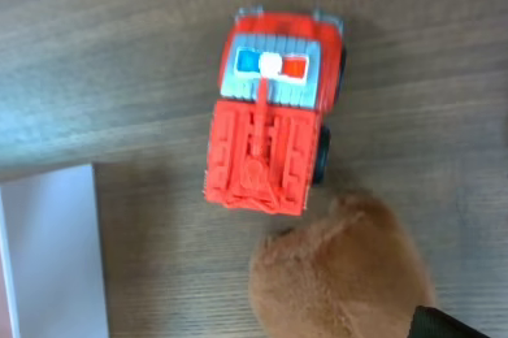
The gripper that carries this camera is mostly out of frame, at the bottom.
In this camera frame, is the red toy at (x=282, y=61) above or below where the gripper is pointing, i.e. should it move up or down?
up
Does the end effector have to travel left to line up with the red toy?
no
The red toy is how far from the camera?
0.175 meters
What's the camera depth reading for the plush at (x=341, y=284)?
0.173 meters
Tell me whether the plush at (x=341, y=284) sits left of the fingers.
no
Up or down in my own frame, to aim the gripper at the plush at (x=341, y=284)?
down
